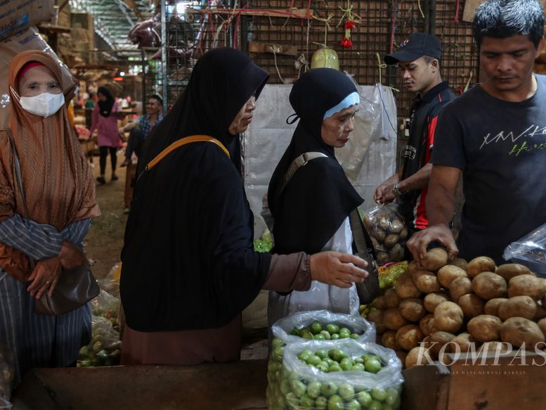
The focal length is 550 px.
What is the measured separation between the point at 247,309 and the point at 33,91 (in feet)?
6.22

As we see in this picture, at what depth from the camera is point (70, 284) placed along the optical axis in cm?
252

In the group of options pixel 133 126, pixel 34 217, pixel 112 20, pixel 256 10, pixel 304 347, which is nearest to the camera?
pixel 304 347

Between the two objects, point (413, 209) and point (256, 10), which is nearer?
point (413, 209)

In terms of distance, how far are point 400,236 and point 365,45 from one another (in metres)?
2.28

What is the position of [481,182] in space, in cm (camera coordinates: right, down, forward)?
(85, -9, 221)

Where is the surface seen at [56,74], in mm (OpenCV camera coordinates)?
(-964, -581, 2524)

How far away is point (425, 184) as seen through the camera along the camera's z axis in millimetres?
3331

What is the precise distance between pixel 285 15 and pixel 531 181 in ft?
11.0

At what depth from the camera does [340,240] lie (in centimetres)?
212

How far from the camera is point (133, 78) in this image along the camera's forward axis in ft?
73.9

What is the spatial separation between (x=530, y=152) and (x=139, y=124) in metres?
6.87

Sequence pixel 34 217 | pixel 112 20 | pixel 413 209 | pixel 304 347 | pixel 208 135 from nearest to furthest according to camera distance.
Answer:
pixel 304 347 → pixel 208 135 → pixel 34 217 → pixel 413 209 → pixel 112 20

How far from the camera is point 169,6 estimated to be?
5.17 meters

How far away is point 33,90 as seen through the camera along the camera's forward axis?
2.47 meters

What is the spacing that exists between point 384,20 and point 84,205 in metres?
3.60

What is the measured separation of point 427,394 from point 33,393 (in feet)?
4.59

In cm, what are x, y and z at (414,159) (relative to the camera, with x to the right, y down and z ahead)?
(93, -30, 361)

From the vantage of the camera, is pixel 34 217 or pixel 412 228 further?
pixel 412 228

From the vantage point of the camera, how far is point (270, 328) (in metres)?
1.98

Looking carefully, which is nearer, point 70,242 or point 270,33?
point 70,242

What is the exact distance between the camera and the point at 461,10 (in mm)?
5188

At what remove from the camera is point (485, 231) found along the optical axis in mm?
2259
